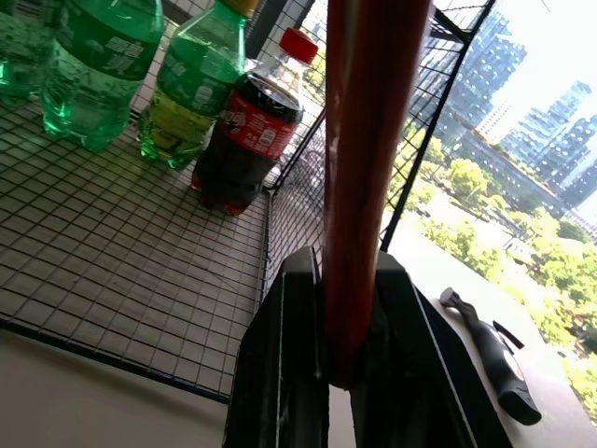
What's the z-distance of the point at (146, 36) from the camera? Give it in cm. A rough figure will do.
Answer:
about 24 cm
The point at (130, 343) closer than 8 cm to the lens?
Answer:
no
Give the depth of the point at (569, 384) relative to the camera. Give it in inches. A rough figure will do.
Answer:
about 20 in
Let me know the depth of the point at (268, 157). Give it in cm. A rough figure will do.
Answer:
about 29 cm
